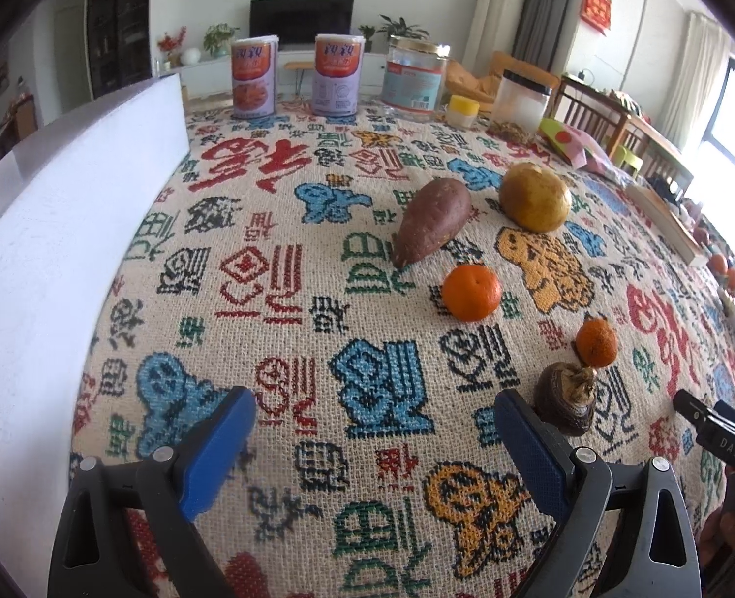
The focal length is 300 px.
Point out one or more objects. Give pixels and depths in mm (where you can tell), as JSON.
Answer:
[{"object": "dark brown round fruit", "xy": [567, 399], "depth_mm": 116}, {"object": "white board", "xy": [72, 255]}, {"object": "sweet potato", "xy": [434, 220], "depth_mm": 177}, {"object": "yellow pear", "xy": [535, 197], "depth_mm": 208}]

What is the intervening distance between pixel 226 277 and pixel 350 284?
0.075 m

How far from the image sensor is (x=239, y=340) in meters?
0.144

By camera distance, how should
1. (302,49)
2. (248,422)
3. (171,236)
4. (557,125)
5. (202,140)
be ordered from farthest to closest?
(302,49) → (557,125) → (202,140) → (171,236) → (248,422)

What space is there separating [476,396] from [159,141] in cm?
31.8

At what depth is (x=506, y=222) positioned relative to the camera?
239mm

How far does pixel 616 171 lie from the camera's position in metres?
0.404

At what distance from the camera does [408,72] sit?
325 millimetres

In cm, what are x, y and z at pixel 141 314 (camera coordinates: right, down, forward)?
(-13.4, 0.8, 14.4)

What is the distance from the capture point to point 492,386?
142 millimetres

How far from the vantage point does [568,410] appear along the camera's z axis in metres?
0.113

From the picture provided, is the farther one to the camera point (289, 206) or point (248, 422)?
point (289, 206)

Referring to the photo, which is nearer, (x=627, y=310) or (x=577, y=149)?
(x=627, y=310)

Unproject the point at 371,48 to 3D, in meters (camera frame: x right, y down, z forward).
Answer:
(0.024, -2.162, 1.965)

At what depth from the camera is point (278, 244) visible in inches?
7.48

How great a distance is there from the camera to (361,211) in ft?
0.726

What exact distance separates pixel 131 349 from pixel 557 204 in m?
0.311

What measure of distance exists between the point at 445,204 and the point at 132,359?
20.7cm
